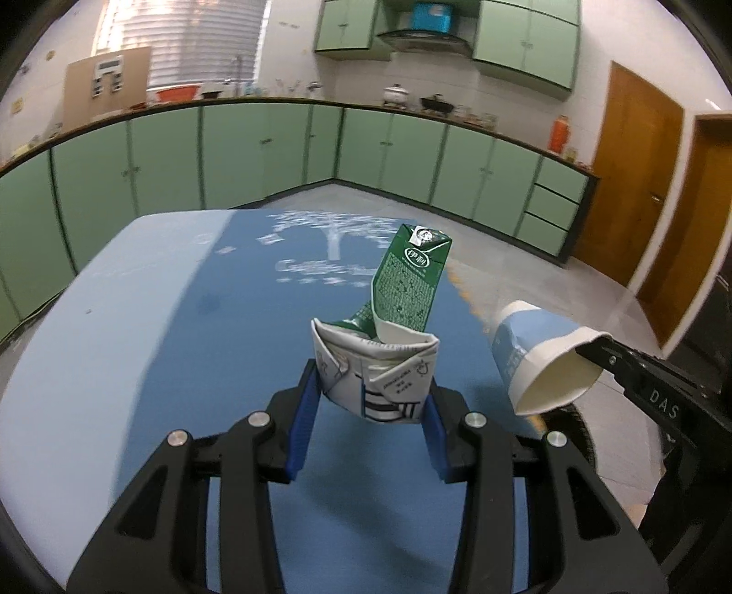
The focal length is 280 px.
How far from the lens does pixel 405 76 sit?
6.871ft

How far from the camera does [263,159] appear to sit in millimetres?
1653

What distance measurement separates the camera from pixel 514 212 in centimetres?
183.5

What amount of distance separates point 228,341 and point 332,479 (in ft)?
0.470

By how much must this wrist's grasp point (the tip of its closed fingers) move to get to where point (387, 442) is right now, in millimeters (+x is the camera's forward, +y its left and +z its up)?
(42, -13, -62)

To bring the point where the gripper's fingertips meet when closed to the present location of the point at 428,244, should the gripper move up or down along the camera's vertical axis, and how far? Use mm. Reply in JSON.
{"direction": "up", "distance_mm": 69}

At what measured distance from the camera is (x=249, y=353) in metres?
0.213

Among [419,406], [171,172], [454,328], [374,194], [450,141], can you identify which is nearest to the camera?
[419,406]

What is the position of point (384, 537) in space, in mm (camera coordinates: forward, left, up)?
(118, -10, -137)

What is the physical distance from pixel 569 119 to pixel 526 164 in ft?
2.803

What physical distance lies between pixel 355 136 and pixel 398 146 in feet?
1.383

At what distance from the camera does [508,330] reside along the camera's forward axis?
0.538 ft

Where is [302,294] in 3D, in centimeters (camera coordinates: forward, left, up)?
(28.5, 6.8, 0.6)

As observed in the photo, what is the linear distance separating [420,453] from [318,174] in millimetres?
2437

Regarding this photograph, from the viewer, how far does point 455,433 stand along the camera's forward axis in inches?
2.76

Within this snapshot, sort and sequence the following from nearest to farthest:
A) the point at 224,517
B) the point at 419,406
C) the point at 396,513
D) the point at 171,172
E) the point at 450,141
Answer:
the point at 224,517 → the point at 419,406 → the point at 396,513 → the point at 171,172 → the point at 450,141

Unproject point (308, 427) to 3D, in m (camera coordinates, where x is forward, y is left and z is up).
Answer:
(0.084, 0.020, -0.042)

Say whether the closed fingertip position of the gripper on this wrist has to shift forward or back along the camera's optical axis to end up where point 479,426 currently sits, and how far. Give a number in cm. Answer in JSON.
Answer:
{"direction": "back", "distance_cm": 6.3}

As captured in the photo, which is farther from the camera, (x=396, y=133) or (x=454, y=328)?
(x=396, y=133)

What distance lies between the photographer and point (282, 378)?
0.201m

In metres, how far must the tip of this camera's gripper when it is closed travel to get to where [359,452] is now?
0.073

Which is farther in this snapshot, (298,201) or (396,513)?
(298,201)

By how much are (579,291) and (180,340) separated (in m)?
2.130

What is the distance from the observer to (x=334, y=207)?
1.959 metres

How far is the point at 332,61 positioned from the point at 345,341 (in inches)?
131.68

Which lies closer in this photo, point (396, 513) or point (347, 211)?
point (396, 513)

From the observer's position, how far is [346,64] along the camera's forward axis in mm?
2254
